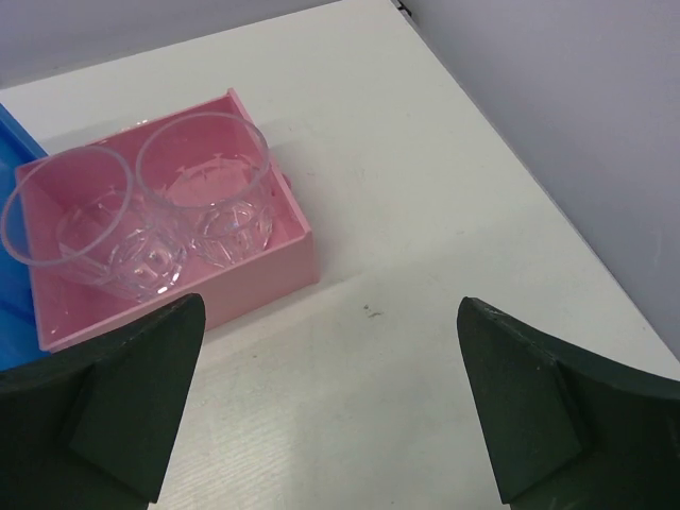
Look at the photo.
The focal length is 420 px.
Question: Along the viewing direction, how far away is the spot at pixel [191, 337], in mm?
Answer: 136 mm

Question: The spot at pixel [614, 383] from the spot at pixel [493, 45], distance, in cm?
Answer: 40.8 cm

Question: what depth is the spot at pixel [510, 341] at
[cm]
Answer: 10.5 cm

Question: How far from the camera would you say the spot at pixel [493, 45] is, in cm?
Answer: 39.8 cm

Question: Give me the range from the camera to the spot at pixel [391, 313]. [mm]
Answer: 307 mm

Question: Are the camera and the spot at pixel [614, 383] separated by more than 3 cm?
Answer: yes

